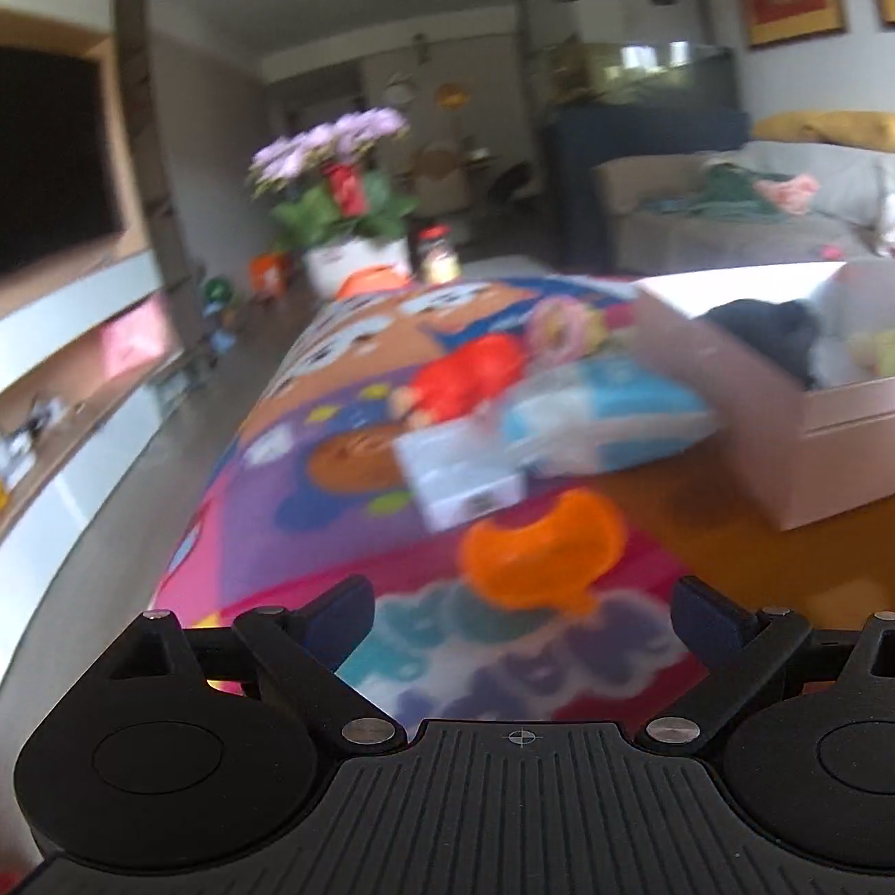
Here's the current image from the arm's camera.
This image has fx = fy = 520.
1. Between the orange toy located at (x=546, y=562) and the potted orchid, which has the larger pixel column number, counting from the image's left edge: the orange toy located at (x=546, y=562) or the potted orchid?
the orange toy
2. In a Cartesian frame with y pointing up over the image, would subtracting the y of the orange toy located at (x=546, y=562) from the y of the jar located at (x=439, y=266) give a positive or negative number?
positive
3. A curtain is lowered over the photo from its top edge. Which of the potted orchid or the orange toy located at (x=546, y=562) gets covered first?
the potted orchid
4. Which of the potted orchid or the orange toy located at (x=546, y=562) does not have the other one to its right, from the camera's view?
the orange toy
